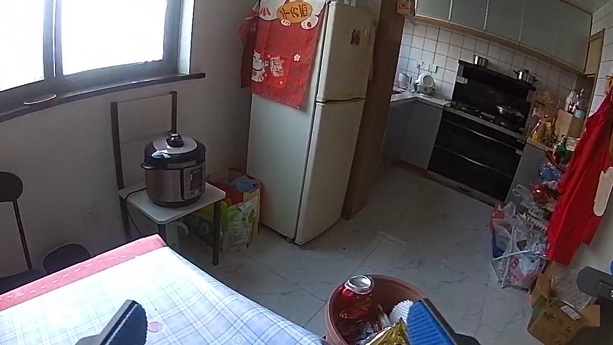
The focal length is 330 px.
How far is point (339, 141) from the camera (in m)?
1.776
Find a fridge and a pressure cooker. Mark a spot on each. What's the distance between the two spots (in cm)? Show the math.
Fridge: pixel (299, 151), depth ≈ 169.6 cm
Pressure cooker: pixel (176, 161), depth ≈ 125.8 cm
Gap in the image plane ≈ 53.4 cm
Depth gap = 169.6 − 125.8 = 43.8 cm
Straight-line distance = √(gap in the image plane² + depth gap²) = √(53.4² + 43.8²) = 69.1 cm
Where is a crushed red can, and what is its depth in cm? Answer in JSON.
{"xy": [355, 295], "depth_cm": 65.3}
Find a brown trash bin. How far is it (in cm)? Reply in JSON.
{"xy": [390, 290], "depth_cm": 71.1}
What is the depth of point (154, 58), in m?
1.517
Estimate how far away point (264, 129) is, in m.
1.797
